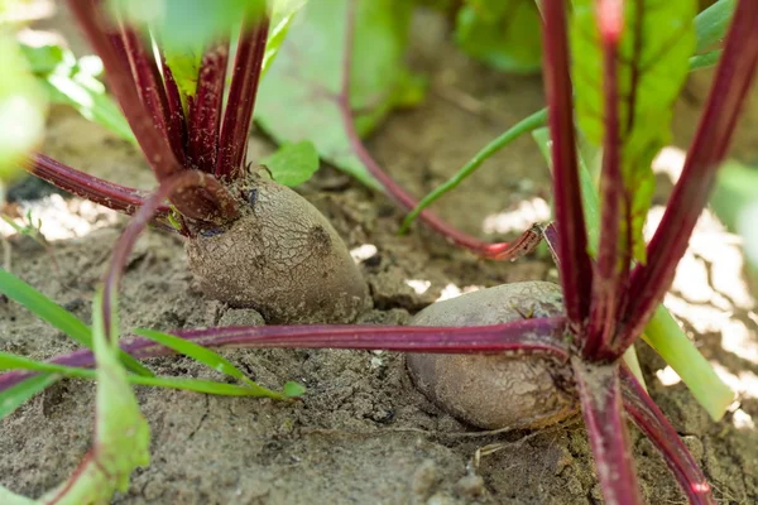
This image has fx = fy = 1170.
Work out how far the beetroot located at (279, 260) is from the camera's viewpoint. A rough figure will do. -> 45 cm
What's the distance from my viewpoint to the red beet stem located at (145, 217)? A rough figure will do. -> 37 cm
